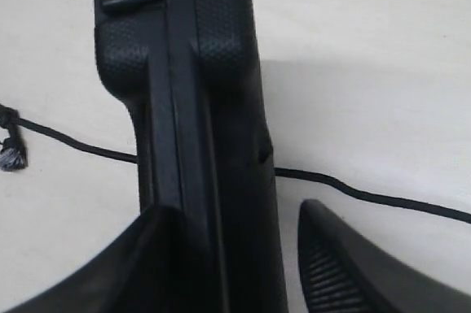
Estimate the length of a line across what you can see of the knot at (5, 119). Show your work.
Physical size: about 2.1 cm
Opposite edges: (0, 126), (13, 110)
Size in pixels = sqrt((13 - 0)^2 + (126 - 110)^2) = 21 px
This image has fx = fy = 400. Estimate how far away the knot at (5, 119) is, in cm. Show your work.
Distance from the camera = focal length * physical size / size in pixels = 400 * 2.1 / 21 = 40.0 cm
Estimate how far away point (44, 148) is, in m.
0.390
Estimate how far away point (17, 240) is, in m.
0.396
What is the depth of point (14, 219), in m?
0.398
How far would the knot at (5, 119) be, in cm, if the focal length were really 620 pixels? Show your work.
Distance from the camera = focal length * physical size / size in pixels = 620 * 2.1 / 21 = 62.0 cm
